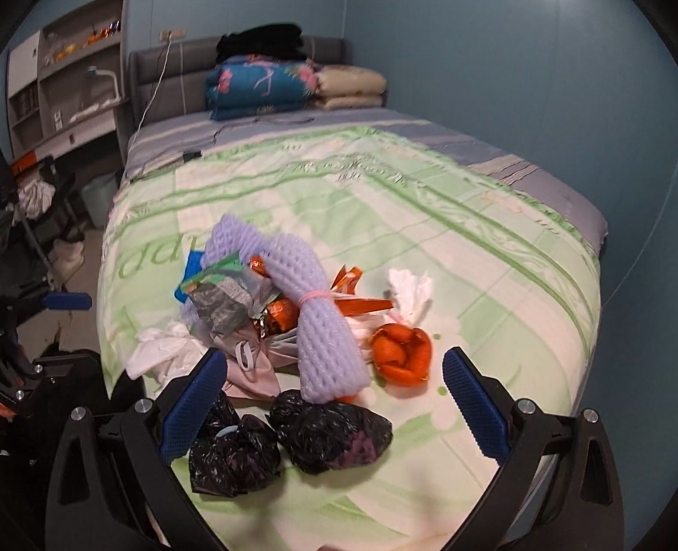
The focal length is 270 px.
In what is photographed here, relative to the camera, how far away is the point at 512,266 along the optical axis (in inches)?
13.59

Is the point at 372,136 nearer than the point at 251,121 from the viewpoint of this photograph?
Yes

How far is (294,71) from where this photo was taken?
1.217m

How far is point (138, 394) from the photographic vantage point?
17.7 cm

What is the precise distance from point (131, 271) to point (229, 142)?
31.64 inches

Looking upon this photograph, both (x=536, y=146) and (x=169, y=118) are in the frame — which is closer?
(x=536, y=146)

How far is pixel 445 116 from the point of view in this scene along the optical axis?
1.475 m

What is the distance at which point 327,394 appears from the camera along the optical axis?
15.9cm

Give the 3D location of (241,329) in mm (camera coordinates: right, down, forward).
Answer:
(-88, 49, 229)

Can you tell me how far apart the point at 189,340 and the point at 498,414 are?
21.4cm

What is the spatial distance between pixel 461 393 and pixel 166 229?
463 mm

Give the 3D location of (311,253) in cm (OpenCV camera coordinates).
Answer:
(-2.4, -1.9, 22.8)

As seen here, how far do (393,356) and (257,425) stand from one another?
0.124 m

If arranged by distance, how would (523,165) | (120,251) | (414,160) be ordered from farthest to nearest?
(523,165), (414,160), (120,251)

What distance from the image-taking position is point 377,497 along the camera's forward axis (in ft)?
0.471

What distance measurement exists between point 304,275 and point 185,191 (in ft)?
1.500

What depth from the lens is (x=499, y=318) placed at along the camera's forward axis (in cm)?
27.5

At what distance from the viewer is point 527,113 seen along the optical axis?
1.018 m

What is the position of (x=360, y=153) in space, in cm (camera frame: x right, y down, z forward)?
(6.2, -34.5, 70.1)

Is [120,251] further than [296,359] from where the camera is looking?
Yes

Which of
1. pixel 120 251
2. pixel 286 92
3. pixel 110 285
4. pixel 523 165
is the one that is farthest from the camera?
pixel 286 92

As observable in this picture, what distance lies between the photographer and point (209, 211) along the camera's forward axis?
438 millimetres

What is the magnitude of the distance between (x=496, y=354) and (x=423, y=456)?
13.4cm
